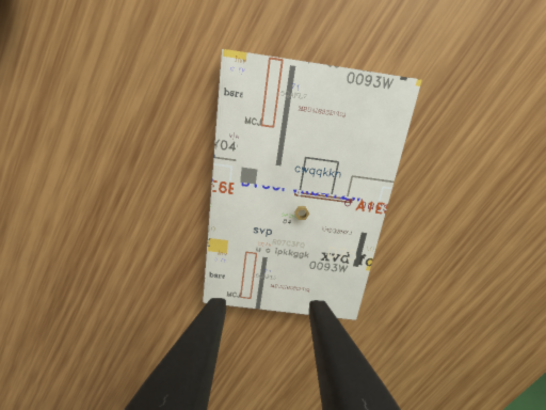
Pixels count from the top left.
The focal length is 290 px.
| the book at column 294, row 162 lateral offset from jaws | 0.02 m to the right |
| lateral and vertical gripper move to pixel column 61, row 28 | 0.14 m to the left, 0.13 m up |
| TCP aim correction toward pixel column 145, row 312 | 0.12 m to the left, 0.10 m down |
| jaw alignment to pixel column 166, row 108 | 0.08 m to the left, 0.08 m up |
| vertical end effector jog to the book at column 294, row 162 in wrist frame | 0.04 m up |
